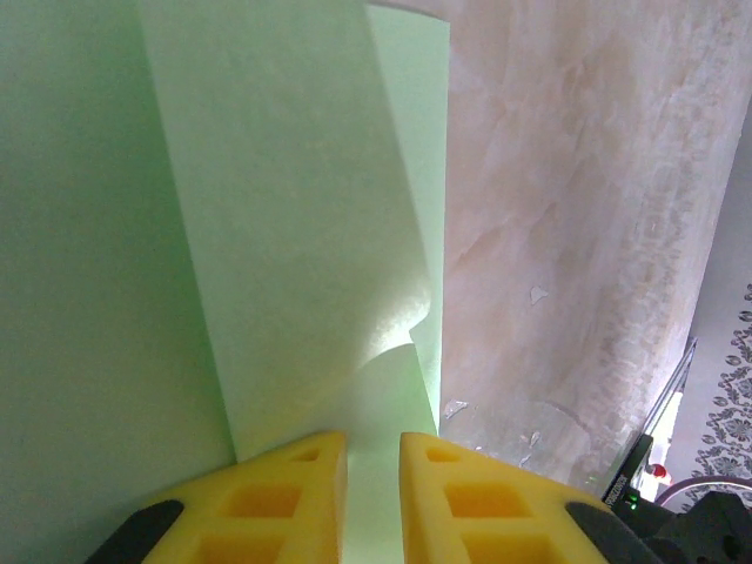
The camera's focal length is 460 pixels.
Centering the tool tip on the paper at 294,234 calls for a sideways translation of 13 millimetres left.
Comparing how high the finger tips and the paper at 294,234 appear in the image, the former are lower.
